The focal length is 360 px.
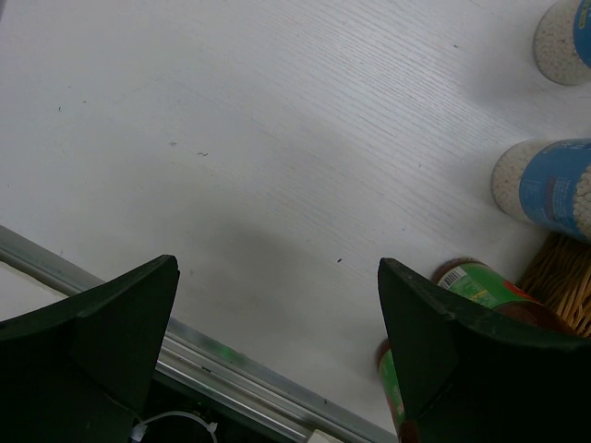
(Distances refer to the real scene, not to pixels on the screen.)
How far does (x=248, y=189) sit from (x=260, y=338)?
5.06 inches

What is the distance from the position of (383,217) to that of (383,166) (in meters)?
0.04

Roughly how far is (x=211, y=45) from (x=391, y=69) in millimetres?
132

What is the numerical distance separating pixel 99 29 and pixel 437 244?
304mm

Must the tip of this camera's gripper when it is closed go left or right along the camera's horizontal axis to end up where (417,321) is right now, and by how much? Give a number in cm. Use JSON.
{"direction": "right", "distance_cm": 4.2}

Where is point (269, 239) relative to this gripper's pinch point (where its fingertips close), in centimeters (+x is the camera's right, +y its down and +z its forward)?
(-1.0, -0.5, 14.3)

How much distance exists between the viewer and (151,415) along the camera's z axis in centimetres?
31.7

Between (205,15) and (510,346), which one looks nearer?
(510,346)

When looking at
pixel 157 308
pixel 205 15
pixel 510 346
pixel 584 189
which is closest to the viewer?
pixel 510 346

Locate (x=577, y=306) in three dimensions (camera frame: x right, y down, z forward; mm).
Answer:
(180, 51, 223)

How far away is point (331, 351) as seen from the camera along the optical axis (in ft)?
1.02

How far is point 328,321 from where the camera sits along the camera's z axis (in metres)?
0.30

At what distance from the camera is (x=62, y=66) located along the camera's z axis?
0.27m

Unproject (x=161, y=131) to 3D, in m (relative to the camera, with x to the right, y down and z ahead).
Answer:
(-0.098, -0.072, 0.279)

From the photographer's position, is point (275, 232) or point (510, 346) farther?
point (275, 232)

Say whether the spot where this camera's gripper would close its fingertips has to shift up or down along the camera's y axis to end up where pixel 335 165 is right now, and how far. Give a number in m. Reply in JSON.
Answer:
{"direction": "up", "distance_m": 0.062}

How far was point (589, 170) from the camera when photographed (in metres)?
0.18

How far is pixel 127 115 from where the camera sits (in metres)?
0.28

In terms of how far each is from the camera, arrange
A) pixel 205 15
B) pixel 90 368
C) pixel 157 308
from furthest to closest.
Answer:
pixel 205 15, pixel 157 308, pixel 90 368

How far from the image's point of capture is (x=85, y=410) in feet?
0.28

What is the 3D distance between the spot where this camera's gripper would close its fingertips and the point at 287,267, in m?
0.15

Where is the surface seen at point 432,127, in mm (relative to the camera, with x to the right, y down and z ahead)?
(106, -72, 267)

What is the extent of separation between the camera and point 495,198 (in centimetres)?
27.1

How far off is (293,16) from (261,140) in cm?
9.0

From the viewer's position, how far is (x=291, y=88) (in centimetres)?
26.7

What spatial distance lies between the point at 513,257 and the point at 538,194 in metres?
0.09
